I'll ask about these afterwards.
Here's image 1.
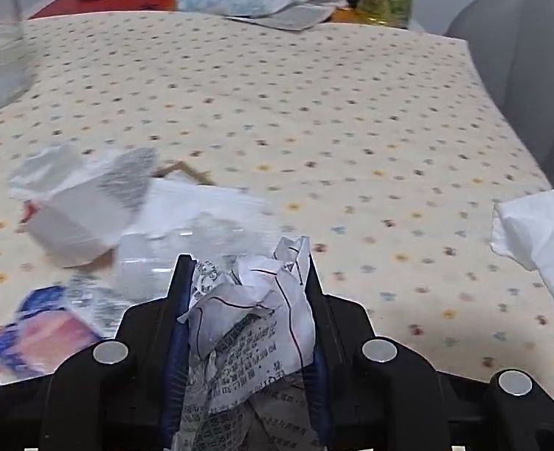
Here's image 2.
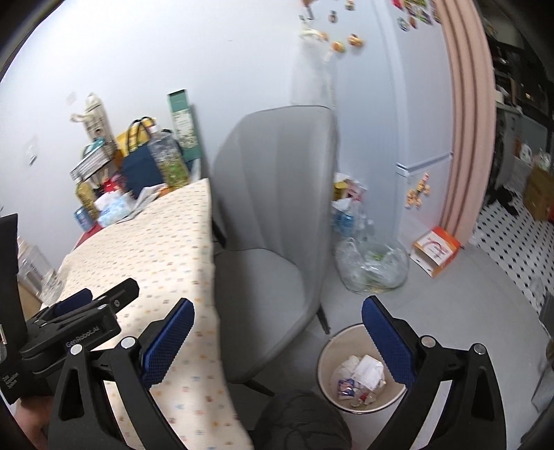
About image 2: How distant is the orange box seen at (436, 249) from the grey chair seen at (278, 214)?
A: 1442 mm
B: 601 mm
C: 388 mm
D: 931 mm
D: 931 mm
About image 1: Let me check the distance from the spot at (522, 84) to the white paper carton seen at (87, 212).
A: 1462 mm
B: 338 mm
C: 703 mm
C: 703 mm
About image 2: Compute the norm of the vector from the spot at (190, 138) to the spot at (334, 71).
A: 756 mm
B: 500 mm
A: 756 mm
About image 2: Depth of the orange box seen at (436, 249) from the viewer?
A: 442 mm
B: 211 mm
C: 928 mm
C: 928 mm
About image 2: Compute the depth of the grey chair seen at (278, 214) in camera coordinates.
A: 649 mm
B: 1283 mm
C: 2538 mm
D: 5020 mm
A: 649 mm
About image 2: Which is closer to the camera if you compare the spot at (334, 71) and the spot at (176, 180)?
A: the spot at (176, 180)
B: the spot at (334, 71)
A: the spot at (176, 180)
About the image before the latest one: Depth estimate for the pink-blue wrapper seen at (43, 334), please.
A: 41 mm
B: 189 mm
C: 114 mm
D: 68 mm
B: 189 mm
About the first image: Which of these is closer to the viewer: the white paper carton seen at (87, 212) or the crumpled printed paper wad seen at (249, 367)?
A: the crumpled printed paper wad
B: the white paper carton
A: the crumpled printed paper wad
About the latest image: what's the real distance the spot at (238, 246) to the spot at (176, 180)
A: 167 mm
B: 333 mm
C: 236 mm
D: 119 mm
B: 333 mm
